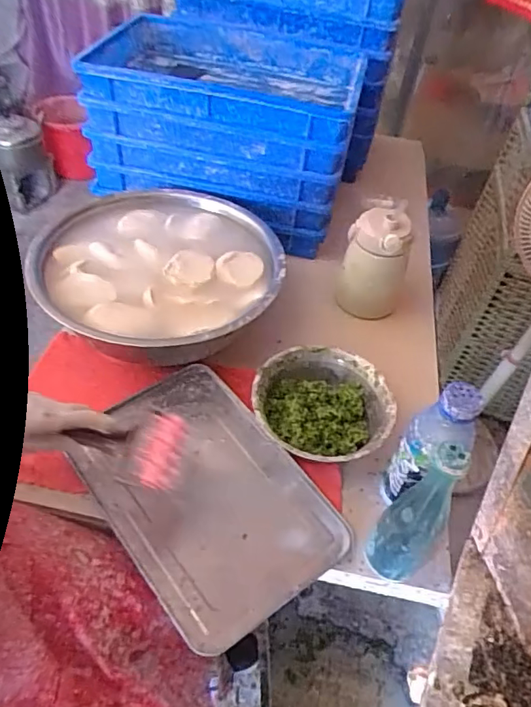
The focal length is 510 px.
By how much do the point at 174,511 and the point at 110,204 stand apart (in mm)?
550

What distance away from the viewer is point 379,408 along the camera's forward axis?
717 millimetres

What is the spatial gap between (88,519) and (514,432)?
50.0 cm

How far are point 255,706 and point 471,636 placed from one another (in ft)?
2.806

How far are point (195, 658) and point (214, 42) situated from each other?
1100 mm

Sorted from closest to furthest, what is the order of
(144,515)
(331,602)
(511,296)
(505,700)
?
(505,700)
(144,515)
(331,602)
(511,296)

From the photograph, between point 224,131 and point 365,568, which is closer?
point 365,568

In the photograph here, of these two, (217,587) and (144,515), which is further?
(144,515)

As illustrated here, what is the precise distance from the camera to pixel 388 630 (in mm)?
806

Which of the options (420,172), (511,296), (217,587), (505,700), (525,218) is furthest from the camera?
(420,172)

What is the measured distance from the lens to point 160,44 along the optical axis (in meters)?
1.083

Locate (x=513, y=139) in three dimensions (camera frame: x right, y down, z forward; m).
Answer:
(0.747, -0.646, 1.534)

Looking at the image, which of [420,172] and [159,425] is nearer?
[159,425]

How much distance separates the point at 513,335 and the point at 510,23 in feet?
4.839

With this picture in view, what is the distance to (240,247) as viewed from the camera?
865 millimetres

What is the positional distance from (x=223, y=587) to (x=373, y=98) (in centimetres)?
98.3

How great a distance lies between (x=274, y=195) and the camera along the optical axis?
918 mm

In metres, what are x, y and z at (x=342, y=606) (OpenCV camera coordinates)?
(0.126, 0.411, 0.824)

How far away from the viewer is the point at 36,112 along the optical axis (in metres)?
2.388

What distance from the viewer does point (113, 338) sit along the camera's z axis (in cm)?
66.1

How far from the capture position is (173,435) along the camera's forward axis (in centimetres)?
57.6

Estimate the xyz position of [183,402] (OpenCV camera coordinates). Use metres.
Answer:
(-0.119, 0.072, 0.736)

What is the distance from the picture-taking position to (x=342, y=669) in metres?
0.774
